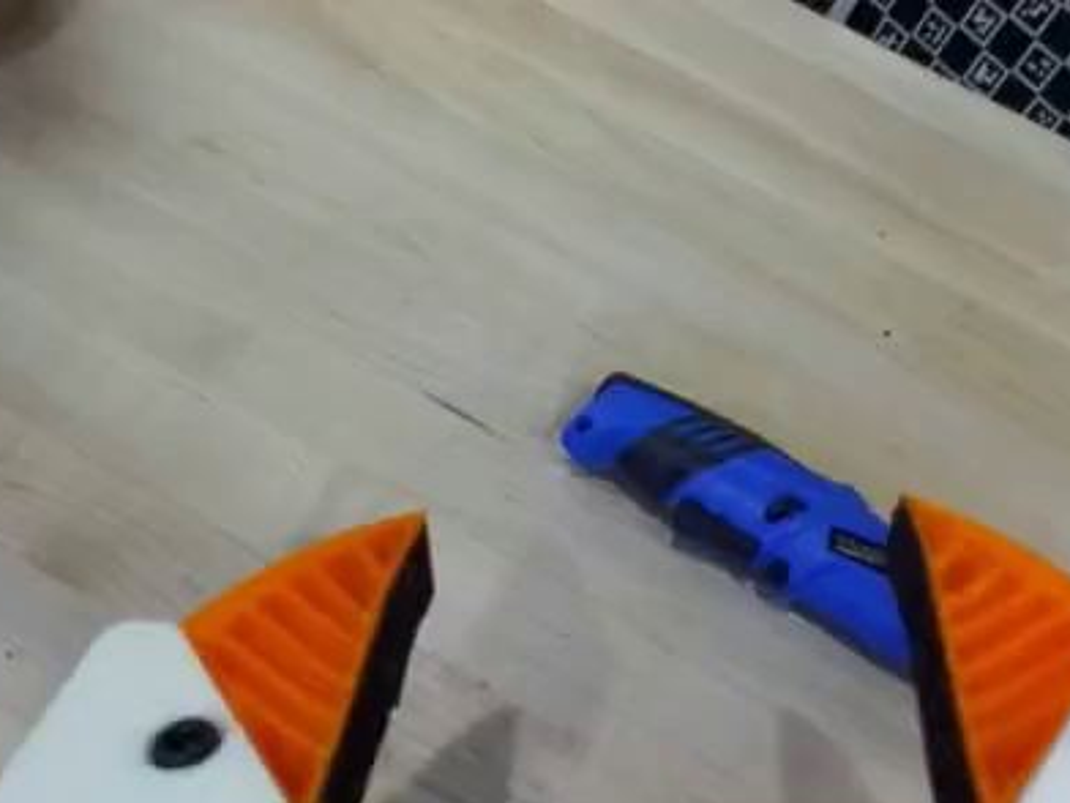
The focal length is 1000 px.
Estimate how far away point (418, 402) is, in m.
0.42
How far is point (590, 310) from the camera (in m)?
0.45
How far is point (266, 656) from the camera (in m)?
0.17
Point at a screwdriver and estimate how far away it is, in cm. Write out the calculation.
Location: (752, 512)
Opposite edges: (726, 567), (793, 461)
Size in the image = √((793 − 726)² + (567 − 461)²) = 125 px
Physical size ≈ 5.0 cm
Distance = focal length × physical size ÷ size in the image = 1000 × 5.0 ÷ 125 = 40.0 cm
